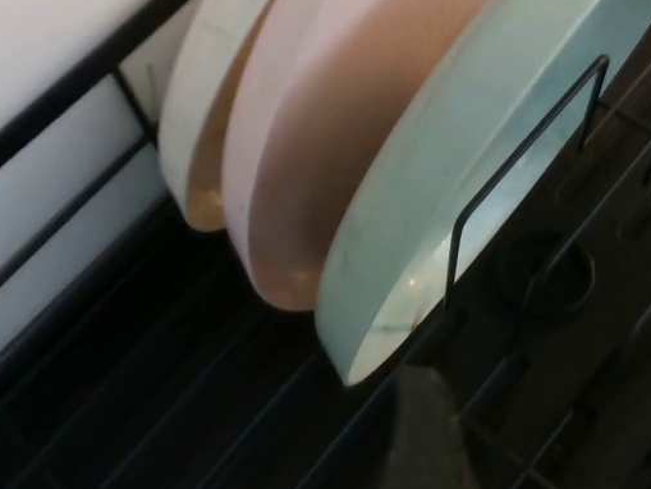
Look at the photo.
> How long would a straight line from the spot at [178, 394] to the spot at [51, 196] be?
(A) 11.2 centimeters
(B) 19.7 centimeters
A
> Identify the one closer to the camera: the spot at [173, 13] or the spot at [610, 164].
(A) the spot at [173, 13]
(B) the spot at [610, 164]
A
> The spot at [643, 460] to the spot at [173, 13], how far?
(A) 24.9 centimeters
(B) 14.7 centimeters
A
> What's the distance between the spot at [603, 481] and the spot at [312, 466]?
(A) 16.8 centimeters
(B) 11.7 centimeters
B
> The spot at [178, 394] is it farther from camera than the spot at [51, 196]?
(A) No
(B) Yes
B
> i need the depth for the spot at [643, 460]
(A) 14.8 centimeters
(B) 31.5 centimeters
B
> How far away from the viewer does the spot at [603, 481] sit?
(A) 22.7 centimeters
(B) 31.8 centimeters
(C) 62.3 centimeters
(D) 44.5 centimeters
B
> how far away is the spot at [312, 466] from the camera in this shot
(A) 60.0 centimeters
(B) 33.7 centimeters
B
